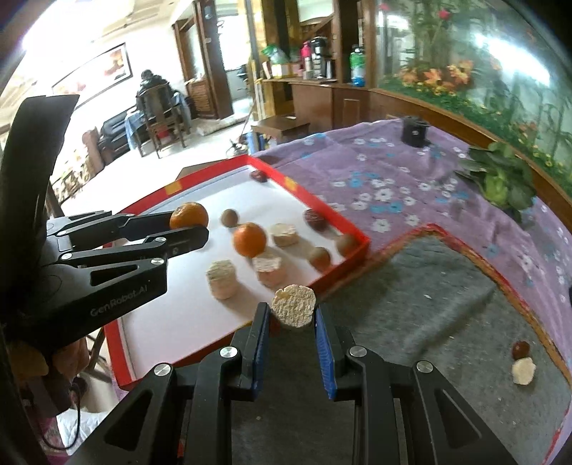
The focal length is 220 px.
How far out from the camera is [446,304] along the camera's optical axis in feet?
0.55

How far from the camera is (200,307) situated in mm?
188

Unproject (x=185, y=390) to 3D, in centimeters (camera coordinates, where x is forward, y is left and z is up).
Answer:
(6.0, 3.6, -4.8)

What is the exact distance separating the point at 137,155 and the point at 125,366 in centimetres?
384.0

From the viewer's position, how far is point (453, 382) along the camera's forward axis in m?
0.12

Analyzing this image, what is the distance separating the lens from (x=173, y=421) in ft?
0.15

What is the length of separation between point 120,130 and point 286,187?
4.38m

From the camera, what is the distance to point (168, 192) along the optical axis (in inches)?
11.54

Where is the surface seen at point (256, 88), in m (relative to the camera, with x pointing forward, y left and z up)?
(1.615, 0.296, 1.547)

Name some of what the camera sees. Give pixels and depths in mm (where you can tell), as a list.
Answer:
- grey mat (429,304): 174 mm
- pale crumbly cake (293,306): 116 mm
- red date (520,349)

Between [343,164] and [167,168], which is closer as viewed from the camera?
[343,164]

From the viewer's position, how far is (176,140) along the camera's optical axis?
2.66 m

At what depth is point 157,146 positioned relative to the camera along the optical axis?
8.035 ft

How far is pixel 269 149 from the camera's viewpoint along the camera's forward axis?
37.8cm

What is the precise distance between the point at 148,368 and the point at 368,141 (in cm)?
51.7

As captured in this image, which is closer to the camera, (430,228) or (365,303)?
(365,303)

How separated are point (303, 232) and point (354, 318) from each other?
111 mm

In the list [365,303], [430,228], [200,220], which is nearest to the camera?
[200,220]
